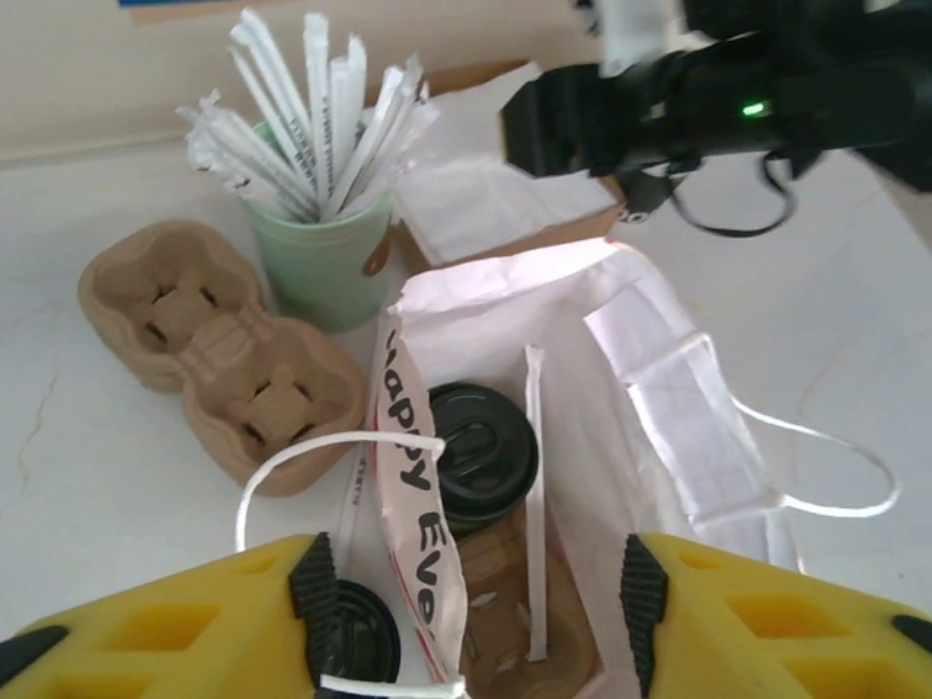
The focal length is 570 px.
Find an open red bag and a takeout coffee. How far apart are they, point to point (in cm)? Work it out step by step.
Open red bag: pixel (656, 366), depth ≈ 26.7 cm
Takeout coffee: pixel (481, 453), depth ≈ 34.7 cm
Offset in the image plane ≈ 9.7 cm
Depth offset = 34.7 - 26.7 = 8.0 cm
Straight-line distance = sqrt(offset in the image plane^2 + depth offset^2) = sqrt(9.7^2 + 8.0^2) = 12.6 cm
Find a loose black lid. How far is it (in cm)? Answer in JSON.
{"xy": [357, 634], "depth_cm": 37.4}
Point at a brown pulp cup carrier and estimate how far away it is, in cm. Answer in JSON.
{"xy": [220, 351], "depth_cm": 38.7}
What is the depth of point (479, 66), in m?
0.613
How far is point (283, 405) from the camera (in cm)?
41.8
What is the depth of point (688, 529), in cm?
26.6
